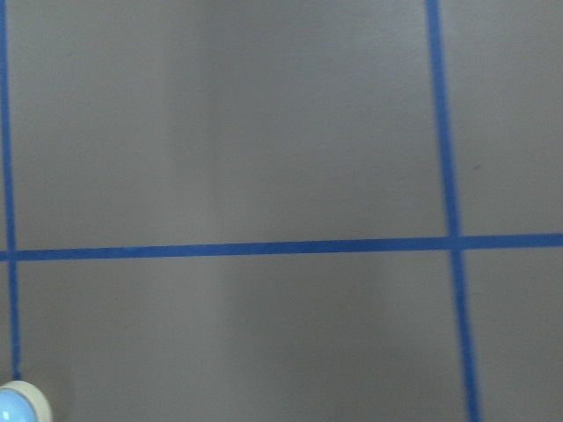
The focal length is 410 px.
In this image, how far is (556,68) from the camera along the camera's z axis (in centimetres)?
30.0

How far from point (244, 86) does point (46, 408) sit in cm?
34.6

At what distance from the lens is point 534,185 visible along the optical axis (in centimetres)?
30.1

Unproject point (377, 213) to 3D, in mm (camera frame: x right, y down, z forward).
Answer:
(76, 3, 323)

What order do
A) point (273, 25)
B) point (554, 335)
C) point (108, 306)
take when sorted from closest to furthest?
point (554, 335), point (273, 25), point (108, 306)

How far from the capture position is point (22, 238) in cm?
38.7

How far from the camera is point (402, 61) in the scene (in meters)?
0.32

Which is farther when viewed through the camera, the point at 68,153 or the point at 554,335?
the point at 68,153

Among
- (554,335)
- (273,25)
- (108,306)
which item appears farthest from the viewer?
(108,306)

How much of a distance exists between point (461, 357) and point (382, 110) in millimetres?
200

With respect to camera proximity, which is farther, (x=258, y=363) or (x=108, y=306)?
(x=108, y=306)

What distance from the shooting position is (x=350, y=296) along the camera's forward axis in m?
0.33

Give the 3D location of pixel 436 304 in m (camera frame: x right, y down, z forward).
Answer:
(0.119, 0.073, 0.312)

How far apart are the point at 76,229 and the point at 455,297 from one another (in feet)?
1.09

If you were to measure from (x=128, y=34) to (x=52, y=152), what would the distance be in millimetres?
132

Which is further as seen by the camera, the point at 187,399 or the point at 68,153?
the point at 68,153

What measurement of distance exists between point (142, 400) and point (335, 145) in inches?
10.93

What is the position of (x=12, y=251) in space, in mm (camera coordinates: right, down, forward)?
(-258, 41, 388)

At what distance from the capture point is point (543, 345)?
11.68 inches

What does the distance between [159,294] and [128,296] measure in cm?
3.0

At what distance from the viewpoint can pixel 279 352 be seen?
1.099 ft

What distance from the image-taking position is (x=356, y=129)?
328 millimetres

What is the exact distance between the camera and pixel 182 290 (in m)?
0.35
